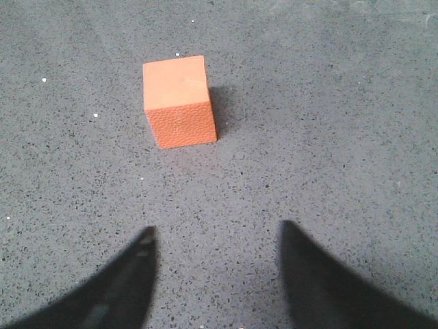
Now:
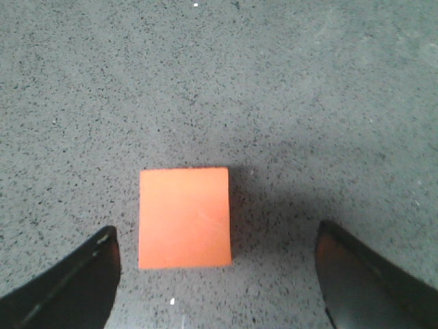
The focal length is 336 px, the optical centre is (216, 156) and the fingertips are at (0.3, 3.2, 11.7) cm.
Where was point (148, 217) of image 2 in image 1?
[149, 83]
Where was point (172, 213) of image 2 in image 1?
[166, 80]
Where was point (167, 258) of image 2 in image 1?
[163, 102]
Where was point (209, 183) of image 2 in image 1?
[191, 64]
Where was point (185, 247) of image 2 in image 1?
[176, 95]
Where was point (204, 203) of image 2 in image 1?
[188, 74]
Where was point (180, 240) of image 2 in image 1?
[172, 92]
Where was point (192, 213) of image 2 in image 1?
[180, 79]
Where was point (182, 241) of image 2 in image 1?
[173, 93]
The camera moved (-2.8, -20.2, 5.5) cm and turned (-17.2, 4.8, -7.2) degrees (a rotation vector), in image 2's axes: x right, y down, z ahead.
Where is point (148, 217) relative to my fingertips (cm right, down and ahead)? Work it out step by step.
In image 1: (149, 83)
Lens distortion: small
Without the rotation = (149, 83) rotated by (17.2, -4.8, 7.2) degrees = (127, -48)
Disparity in y = -48 - 217 = -265 px
Pixels from centre = -48 - 156 = -204 px
Depth = (focal length * move down - pixels from centre * move ahead) / disparity = (336 * (-20.2) - (-204) * 5.5) / (-265) = (-6787.2 - (-1122)) / (-265) = -5665.2 / (-265) = 21.4 cm
Right of the camera = (x - centre x) * depth / focal length = (148 - 216) * 21.4 / 336 = -4.3 cm
Down from the camera = (y - centre y) * depth / focal length = (217 - 156) * 21.4 / 336 = 3.9 cm
Offset = (right, down, depth) - fingertips = (-4.3, 3.9, 21.4) - (0.3, 3.2, 11.7) = (-4.6, 0.7, 9.7) cm
Between the fingers? no
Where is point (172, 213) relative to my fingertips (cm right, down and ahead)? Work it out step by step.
In image 1: (166, 80)
Lens distortion: small
Without the rotation = (166, 80) rotated by (17.2, -4.8, 7.2) degrees = (147, -49)
Disparity in y = -49 - 213 = -262 px
Pixels from centre = -49 - 156 = -205 px
Depth = (focal length * move down - pixels from centre * move ahead) / disparity = (336 * (-20.2) - (-205) * 5.5) / (-262) = (-6787.2 - (-1127.5)) / (-262) = -5659.7 / (-262) = 21.6 cm
Right of the camera = (x - centre x) * depth / focal length = (172 - 216) * 21.6 / 336 = -2.8 cm
Down from the camera = (y - centre y) * depth / focal length = (213 - 156) * 21.6 / 336 = 3.7 cm
Offset = (right, down, depth) - fingertips = (-2.8, 3.7, 21.6) - (0.3, 3.2, 11.7) = (-3.1, 0.5, 9.9) cm
Between the fingers? no
